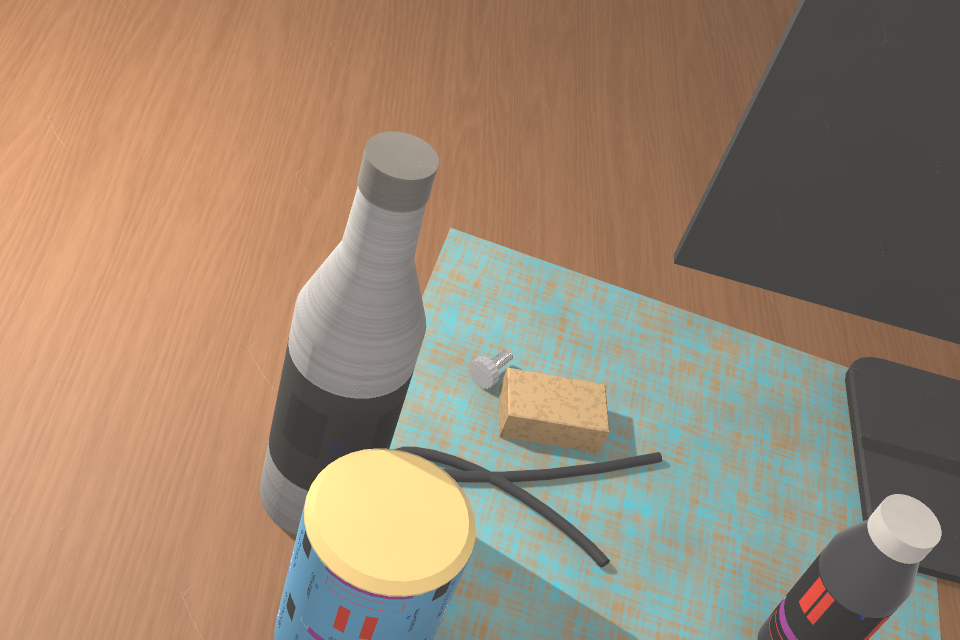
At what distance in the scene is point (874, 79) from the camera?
566 millimetres

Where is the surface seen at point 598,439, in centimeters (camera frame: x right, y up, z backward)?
(6.9, -7.0, -68.7)

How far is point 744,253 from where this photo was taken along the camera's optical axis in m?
0.649

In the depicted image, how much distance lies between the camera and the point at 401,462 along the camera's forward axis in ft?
1.696

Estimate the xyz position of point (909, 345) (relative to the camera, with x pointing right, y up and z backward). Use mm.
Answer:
(306, -18, -841)

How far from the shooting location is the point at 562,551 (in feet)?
2.105

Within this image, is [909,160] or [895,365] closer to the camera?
[909,160]

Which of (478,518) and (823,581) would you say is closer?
(823,581)

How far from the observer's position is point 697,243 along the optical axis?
2.129 feet

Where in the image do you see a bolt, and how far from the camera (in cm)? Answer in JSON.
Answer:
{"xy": [488, 369], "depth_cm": 69.7}

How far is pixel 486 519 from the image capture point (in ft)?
2.113

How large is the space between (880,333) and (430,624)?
46.8cm

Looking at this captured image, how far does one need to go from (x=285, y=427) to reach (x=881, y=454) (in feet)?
1.281

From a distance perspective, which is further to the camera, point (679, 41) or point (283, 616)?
point (679, 41)

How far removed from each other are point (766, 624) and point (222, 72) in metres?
0.538

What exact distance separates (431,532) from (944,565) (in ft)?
1.165

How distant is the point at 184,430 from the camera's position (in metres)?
0.636

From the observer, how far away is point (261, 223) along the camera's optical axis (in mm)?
763
